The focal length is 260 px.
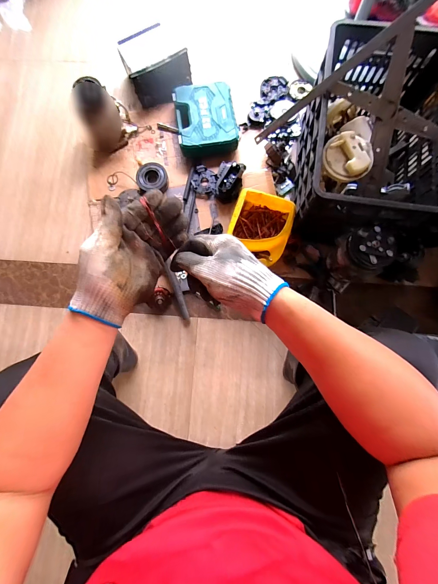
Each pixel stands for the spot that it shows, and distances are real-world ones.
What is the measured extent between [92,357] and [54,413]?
0.219 ft

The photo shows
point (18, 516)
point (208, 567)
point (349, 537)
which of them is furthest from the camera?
point (349, 537)

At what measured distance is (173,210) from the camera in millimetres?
333

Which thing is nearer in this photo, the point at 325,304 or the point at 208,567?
the point at 208,567

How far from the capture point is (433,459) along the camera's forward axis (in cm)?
23.7

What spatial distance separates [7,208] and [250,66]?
3.469 feet

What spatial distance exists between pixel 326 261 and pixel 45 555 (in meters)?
1.175

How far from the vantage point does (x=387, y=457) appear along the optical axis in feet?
0.852

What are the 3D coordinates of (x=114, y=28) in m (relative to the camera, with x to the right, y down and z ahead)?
(-0.412, -1.038, 1.023)

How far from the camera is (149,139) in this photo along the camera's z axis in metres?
0.954

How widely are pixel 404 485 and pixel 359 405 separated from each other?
7.3cm

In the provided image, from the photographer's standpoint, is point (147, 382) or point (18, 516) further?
point (147, 382)

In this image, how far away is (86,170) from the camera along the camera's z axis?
0.944m

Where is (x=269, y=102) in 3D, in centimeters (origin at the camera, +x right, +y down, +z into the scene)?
(18.3, -68.3, 93.6)

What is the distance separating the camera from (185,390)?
0.806 meters

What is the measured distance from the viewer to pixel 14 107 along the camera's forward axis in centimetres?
103.9

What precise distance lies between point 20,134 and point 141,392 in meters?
1.089

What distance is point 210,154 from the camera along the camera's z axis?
90.0 centimetres

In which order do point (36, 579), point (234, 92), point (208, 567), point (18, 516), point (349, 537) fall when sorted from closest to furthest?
point (18, 516)
point (208, 567)
point (349, 537)
point (36, 579)
point (234, 92)

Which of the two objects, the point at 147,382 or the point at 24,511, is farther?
the point at 147,382

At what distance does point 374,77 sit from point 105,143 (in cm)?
82.2

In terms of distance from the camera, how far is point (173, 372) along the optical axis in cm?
81.2

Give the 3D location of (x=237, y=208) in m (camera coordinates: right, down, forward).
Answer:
(0.056, -0.255, 0.797)
